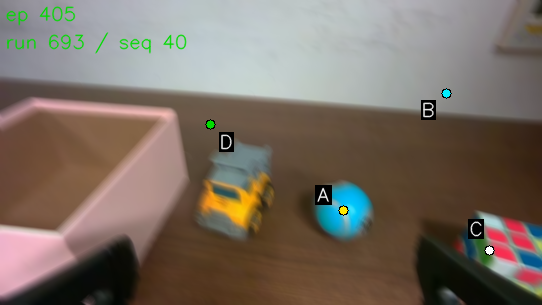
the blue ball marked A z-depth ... 272 millimeters
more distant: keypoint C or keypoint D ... Keypoint D
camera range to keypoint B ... 560 millimeters
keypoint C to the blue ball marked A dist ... 123 millimeters
